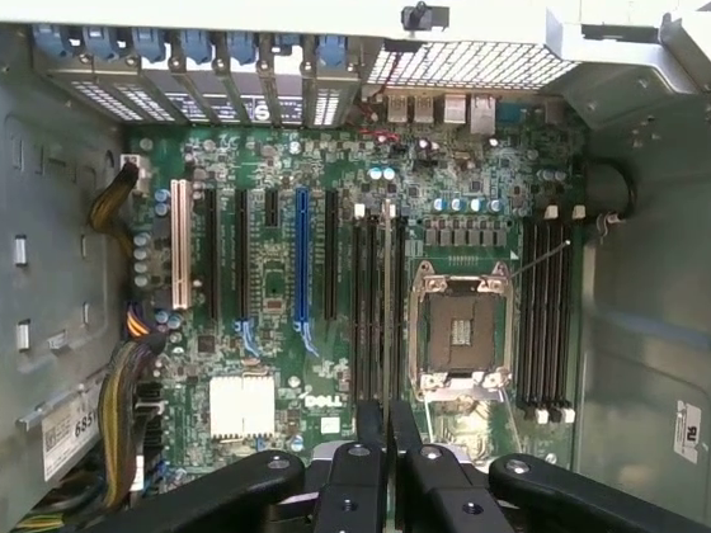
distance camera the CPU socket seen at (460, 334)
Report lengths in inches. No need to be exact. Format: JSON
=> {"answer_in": 15}
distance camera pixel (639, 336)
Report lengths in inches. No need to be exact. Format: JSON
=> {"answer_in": 13}
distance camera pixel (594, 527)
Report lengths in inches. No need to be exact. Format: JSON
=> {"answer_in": 3}
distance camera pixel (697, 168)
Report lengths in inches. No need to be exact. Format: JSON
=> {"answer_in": 11}
